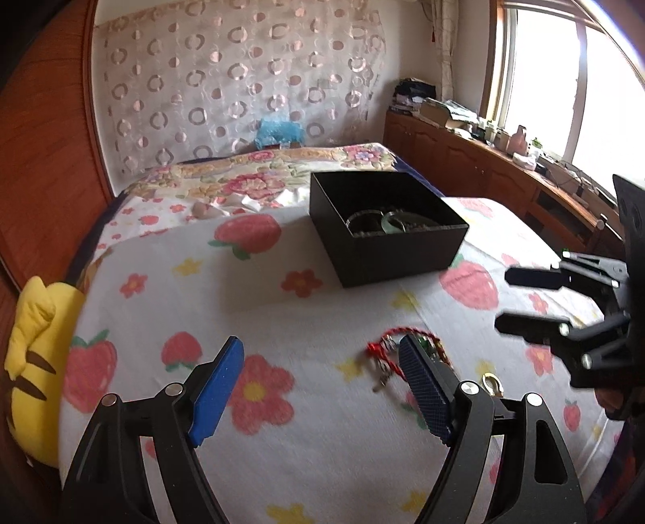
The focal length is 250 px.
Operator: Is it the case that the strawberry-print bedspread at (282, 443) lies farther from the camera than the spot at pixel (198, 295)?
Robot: No.
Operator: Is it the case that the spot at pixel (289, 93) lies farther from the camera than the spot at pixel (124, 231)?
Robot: Yes.
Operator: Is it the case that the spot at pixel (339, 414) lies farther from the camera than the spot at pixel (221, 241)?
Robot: No.
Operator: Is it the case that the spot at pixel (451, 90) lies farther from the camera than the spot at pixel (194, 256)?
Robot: Yes.
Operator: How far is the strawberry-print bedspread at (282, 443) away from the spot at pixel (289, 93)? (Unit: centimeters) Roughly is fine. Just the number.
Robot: 210
